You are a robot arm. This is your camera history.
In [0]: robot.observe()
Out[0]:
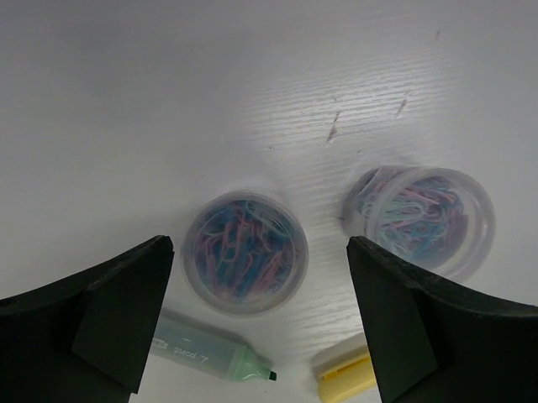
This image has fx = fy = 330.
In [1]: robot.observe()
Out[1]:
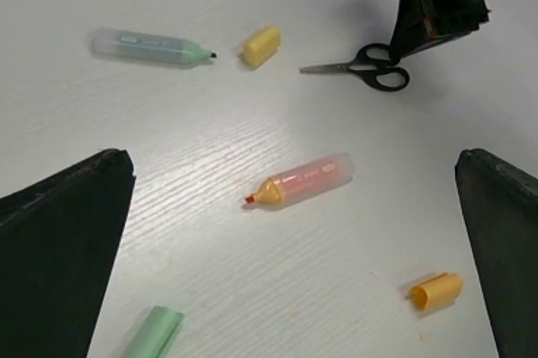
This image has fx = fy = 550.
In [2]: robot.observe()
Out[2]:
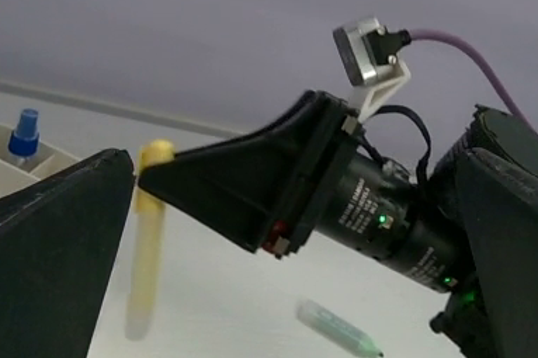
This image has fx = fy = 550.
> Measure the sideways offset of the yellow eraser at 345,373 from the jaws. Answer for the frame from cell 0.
5.0 cm right
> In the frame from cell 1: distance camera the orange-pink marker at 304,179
45.3 cm
